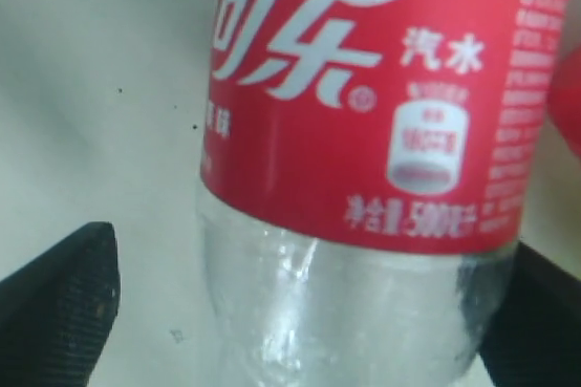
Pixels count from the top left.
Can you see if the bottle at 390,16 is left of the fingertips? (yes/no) No
